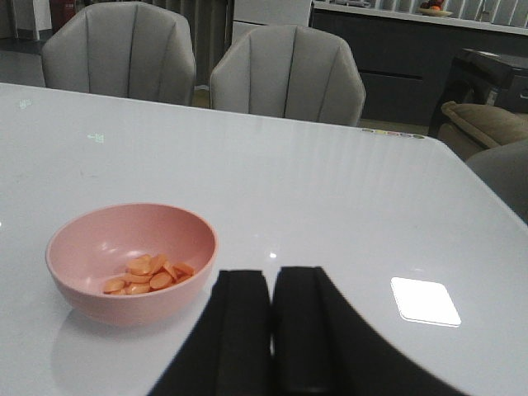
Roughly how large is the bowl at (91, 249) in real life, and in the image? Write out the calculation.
Physical size ~ 12.8 cm
Edges: (51, 274), (215, 253)
Size in the image = sqrt((215 - 51)**2 + (274 - 253)**2) = 165 px
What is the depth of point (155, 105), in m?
0.89
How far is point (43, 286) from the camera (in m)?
0.36
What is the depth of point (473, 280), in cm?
44.8
